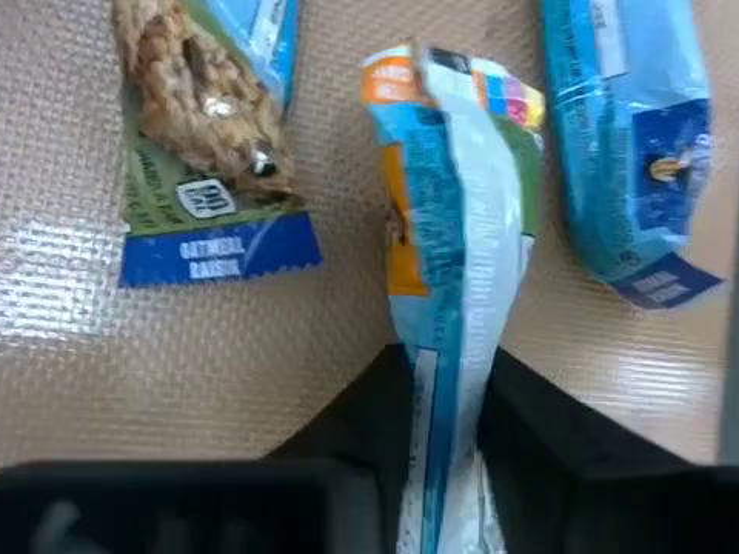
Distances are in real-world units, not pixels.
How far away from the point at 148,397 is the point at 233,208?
0.046m

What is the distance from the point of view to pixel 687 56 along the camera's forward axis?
100mm

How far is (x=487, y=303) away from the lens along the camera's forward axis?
0.084 m

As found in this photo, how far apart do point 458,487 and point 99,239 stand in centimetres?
8.4

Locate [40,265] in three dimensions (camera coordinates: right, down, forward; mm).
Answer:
(-63, -2, 99)

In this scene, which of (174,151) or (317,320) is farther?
(317,320)

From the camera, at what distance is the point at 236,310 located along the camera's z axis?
10.8 cm

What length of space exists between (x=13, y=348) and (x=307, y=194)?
0.210 feet

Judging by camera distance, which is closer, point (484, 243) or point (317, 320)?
point (484, 243)

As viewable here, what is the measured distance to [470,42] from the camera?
0.122 metres

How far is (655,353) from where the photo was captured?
134 mm

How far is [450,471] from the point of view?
0.086 meters

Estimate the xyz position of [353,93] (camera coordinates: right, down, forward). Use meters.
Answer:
(-0.003, -0.042, 0.115)

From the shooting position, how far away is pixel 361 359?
4.49 inches

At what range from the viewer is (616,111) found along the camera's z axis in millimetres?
103

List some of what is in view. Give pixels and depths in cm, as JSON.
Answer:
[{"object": "blue bar", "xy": [621, 139], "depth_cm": 10.3}, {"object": "green oatmeal raisin bar", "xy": [205, 139], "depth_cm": 8.2}]

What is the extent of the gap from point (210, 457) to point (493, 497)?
0.192 ft
